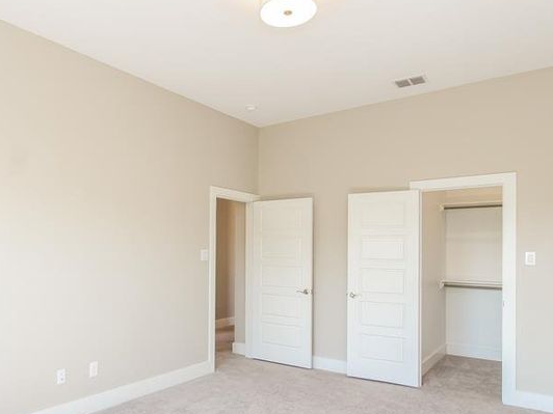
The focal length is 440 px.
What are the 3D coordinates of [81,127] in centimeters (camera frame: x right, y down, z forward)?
(-167, -68, 363)

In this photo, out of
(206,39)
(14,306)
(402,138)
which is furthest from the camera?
(402,138)

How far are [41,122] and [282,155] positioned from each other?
3.20 m

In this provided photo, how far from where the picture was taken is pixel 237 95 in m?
4.85

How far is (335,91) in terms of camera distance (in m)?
4.86

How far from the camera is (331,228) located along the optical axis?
5.44 m

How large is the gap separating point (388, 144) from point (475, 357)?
313 cm

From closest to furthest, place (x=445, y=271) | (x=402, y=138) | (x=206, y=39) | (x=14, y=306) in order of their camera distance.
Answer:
(x=14, y=306) < (x=206, y=39) < (x=402, y=138) < (x=445, y=271)

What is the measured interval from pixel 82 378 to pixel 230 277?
4857 millimetres

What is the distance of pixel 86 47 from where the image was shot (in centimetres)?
359

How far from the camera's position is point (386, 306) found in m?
4.93

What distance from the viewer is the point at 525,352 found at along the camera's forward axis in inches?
169

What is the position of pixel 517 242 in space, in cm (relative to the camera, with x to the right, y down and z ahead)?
(219, 35, 442)

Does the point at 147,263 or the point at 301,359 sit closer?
the point at 147,263

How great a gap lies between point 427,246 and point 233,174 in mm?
2462

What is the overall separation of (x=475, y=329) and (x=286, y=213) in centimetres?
298

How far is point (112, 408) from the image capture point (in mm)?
3592

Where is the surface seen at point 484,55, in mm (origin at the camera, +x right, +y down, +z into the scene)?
(1722, -1261, 4163)

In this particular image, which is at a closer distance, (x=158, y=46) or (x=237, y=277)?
(x=158, y=46)

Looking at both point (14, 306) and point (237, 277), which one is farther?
point (237, 277)

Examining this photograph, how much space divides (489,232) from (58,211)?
17.5 ft

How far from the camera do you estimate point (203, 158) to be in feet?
16.6

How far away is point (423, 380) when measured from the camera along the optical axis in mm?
4945
